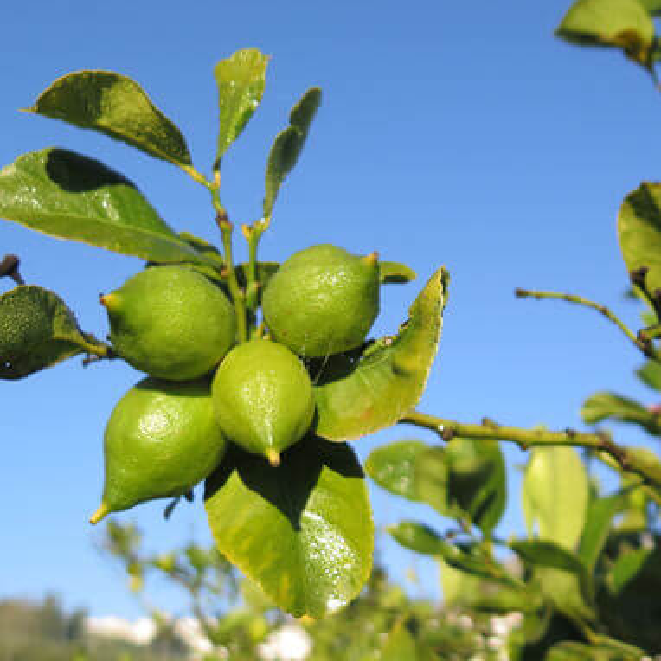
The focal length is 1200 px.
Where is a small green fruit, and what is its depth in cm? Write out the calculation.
Location: (160, 443)
Opposite edges: (92, 523), (208, 386)
Span in pixels = sqrt((208 - 92)**2 + (523 - 386)**2) = 180 px
Real span ~ 5.5 cm
Distance = focal length * real span / span in pixels = 1200 * 5.5 / 180 = 36.7 cm
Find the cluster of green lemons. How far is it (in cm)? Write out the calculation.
Location: (224, 369)
Opposite edges: (92, 514), (372, 255)
Span in pixels = sqrt((372 - 92)**2 + (514 - 255)**2) = 381 px
Real span ~ 11.7 cm
Distance = focal length * real span / span in pixels = 1200 * 11.7 / 381 = 36.9 cm
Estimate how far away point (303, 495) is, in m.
0.387
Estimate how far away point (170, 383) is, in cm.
38.7
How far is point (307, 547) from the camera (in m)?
0.379
